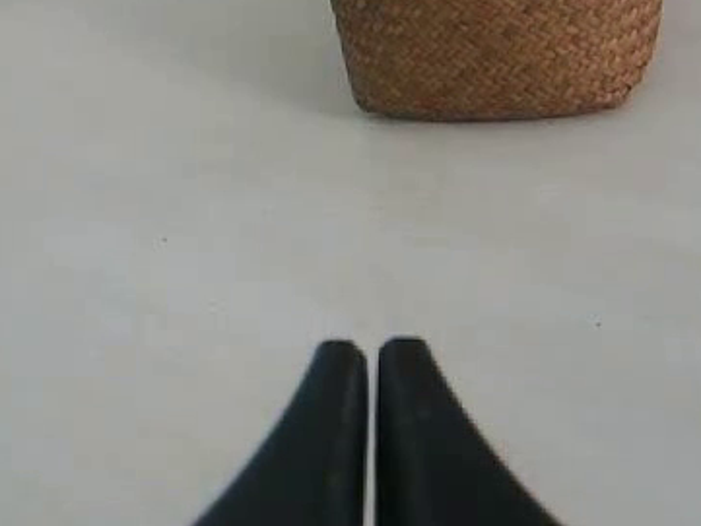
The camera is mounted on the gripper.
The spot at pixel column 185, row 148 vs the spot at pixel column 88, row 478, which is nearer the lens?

The spot at pixel column 88, row 478.

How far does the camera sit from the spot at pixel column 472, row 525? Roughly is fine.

8 centimetres.

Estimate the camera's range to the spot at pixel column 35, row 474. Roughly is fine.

41 centimetres.

